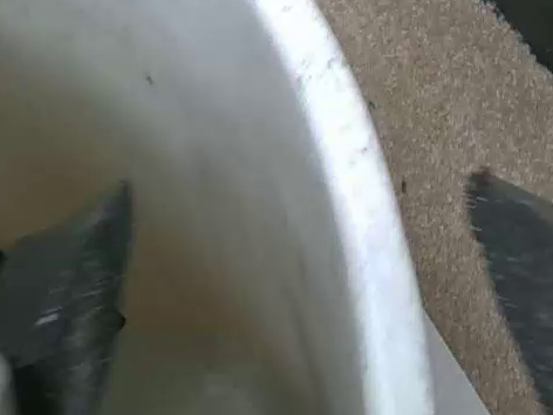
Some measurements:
Operator: From the camera, how far is the trash bin at pixel column 346, row 168? Round it.
Robot: 12cm
Operator: From the camera, how far is the spot at column 314, row 53? Round it.
Robot: 12cm
Operator: From the camera, how far is the spot at column 443, row 280? Round it.
Robot: 39cm
Operator: From the camera, how far is the spot at column 291, row 2? Round it.
Robot: 13cm
Operator: From the camera, how far is the spot at column 397, row 353? Round it.
Robot: 10cm
